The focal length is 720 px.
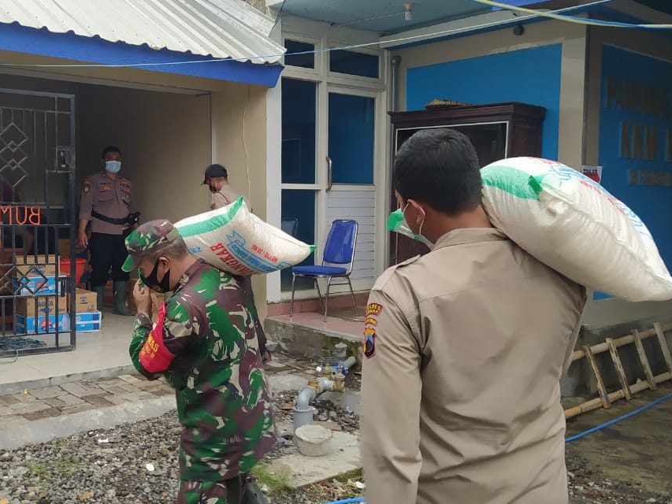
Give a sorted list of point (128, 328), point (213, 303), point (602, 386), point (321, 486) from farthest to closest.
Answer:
point (128, 328)
point (602, 386)
point (321, 486)
point (213, 303)

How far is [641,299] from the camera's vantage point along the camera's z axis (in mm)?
1696

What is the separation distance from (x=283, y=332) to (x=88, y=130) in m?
4.76

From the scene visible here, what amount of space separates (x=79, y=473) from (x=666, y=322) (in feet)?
19.0

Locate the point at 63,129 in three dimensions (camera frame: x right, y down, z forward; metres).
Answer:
(-3.80, -1.71, 9.82)

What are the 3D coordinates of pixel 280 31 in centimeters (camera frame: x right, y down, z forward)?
(-54, -213, 696)

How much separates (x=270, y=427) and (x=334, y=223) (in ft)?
15.8

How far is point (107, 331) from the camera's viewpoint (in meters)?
6.85

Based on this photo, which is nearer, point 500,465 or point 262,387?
point 500,465

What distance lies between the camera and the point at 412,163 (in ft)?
5.11

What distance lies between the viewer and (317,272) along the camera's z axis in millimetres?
6720

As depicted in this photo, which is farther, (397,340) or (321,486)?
(321,486)

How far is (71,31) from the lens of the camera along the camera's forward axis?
532cm

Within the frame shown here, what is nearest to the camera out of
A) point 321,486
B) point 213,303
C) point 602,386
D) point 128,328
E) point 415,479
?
point 415,479

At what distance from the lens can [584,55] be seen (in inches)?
240

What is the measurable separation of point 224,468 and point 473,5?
5.41 m

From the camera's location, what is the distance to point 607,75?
640 centimetres

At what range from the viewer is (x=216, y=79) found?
269 inches

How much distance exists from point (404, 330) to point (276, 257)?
1479 mm

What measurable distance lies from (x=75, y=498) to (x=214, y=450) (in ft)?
4.75

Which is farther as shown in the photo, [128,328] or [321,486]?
[128,328]

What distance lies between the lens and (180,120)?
312 inches

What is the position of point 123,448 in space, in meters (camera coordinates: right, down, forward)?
(-1.24, 1.15, 4.13)
